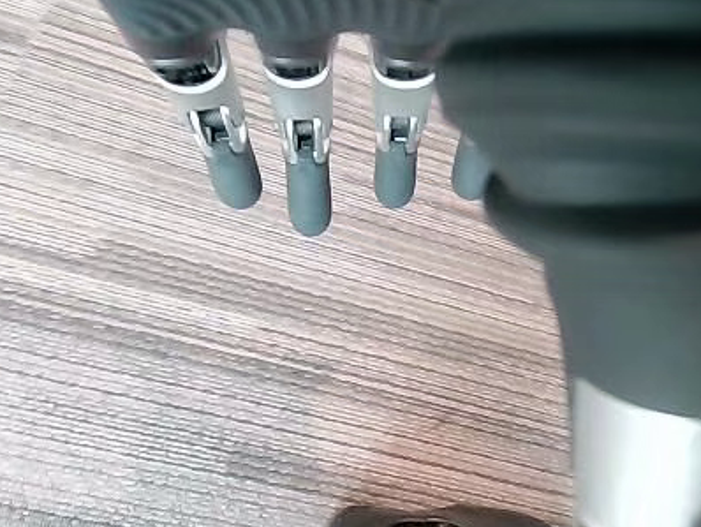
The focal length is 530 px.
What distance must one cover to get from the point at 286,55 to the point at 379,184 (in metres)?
0.075

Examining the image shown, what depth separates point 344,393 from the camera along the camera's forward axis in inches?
17.33

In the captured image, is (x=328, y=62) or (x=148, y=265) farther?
(x=148, y=265)

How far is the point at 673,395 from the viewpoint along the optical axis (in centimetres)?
5.7

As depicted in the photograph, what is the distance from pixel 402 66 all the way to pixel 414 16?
48 mm

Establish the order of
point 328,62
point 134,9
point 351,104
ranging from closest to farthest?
point 134,9, point 328,62, point 351,104

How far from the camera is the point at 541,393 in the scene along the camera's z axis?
474 mm

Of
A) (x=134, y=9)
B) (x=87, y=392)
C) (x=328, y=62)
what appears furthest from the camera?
(x=87, y=392)

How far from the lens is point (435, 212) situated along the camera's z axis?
1.683 ft

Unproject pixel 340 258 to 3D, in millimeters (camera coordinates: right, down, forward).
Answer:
(-8, -4, 479)

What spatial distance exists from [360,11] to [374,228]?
41.5 centimetres

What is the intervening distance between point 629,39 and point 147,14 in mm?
74

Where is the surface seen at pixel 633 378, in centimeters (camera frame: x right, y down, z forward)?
(3.1, 1.3, 5.8)

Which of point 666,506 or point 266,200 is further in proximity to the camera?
point 266,200

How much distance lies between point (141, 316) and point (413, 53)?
1.233ft

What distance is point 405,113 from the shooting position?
150 mm

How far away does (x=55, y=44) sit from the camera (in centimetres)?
48.0

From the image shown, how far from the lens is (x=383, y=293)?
47.7 centimetres

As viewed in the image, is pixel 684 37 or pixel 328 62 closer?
pixel 684 37

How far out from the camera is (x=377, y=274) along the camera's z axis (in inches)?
18.96

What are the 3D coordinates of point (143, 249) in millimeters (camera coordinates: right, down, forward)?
(-173, -11, 445)

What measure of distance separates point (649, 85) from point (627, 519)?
0.050m

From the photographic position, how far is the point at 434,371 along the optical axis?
18.16 inches
